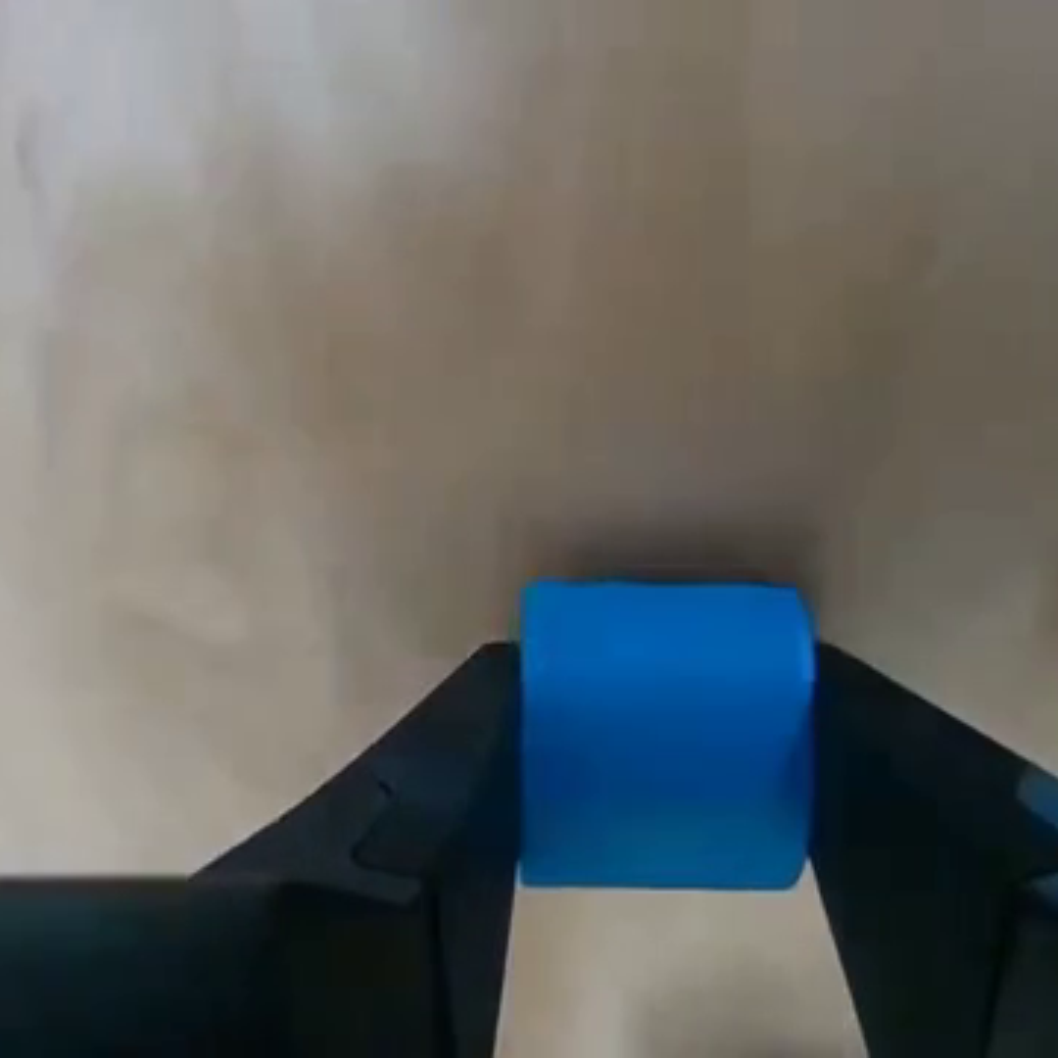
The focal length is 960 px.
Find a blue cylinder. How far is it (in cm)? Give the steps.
Pixel: (668, 665)
Edges: (667, 586), (667, 886)
Apparent size = 886 - 586 = 300 px
True size ≈ 3.1 cm
Depth = focal length * true size / apparent size = 960 * 3.1 / 300 = 9.9 cm
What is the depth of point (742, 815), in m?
0.096
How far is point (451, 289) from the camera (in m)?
0.088
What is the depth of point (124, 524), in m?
0.101
